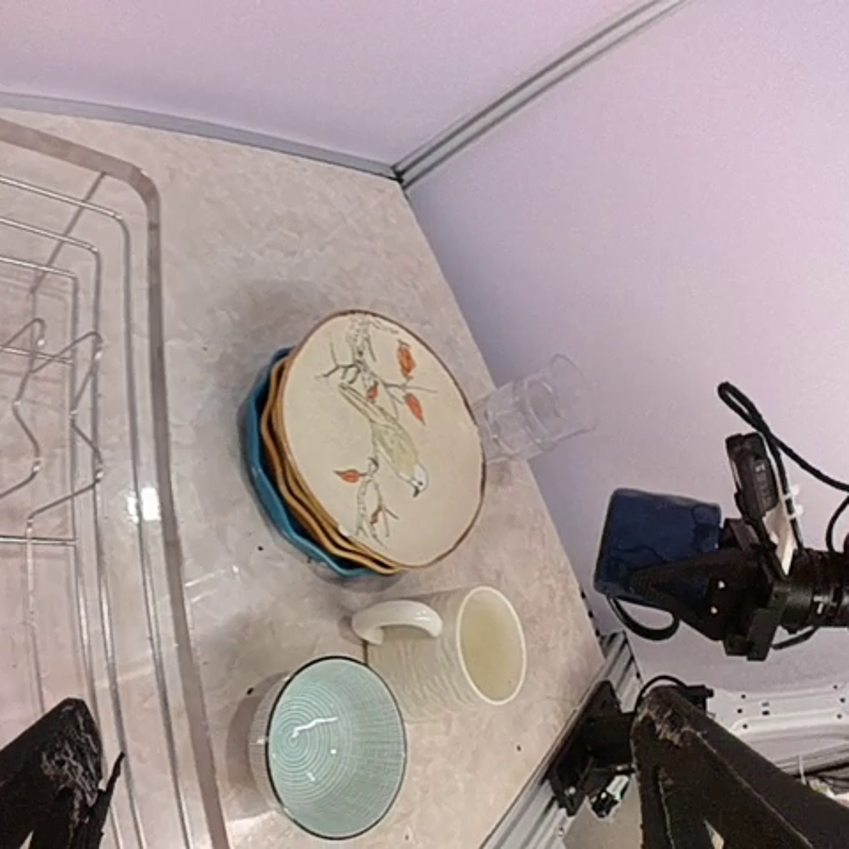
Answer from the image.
How much is the width of the cream floral plate @ <377, 432>? (Unit: cm) Answer: Best guess: 18.9 cm.
camera to the bowl @ <326, 733> distance pls
(Unit: cm) Answer: It's about 37.6 cm away.
